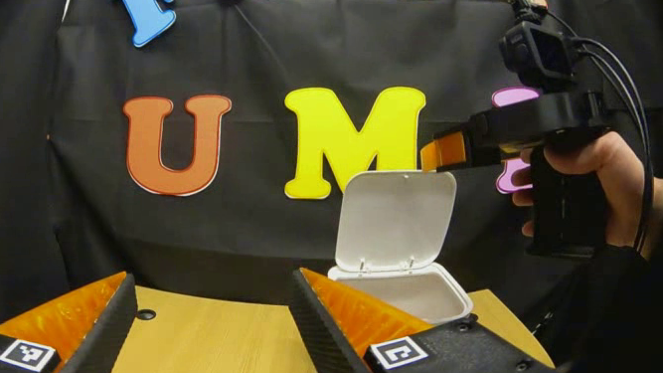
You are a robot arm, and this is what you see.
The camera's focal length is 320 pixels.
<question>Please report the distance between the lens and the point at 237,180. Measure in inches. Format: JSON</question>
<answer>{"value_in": 29.4}</answer>
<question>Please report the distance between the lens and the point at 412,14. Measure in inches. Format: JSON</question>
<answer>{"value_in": 28.0}</answer>
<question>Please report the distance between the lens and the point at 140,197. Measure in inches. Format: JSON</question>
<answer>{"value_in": 28.1}</answer>
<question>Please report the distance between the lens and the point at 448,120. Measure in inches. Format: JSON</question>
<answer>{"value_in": 28.9}</answer>
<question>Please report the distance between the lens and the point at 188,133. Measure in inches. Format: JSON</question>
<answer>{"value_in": 27.7}</answer>
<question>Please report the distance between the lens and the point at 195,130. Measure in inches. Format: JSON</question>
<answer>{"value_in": 27.7}</answer>
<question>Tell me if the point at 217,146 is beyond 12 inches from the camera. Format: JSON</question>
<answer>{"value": true}</answer>
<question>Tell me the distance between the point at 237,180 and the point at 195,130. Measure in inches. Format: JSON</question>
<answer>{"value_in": 6.8}</answer>
